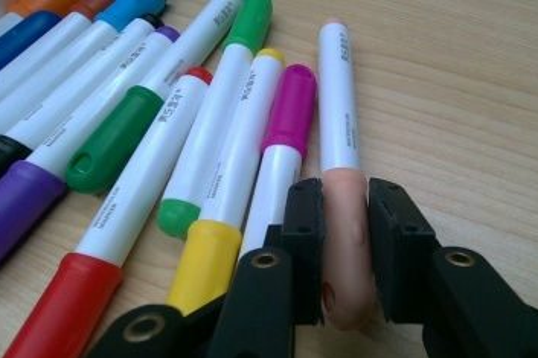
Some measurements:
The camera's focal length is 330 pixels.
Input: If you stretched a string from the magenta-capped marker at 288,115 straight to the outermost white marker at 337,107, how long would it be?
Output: That's roughly 2.6 cm.
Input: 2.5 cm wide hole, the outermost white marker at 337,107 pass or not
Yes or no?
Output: Yes
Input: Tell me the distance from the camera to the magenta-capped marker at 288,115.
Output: Close to 13.3 cm.
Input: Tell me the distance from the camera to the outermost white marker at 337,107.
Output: 11.6 cm, roughly.
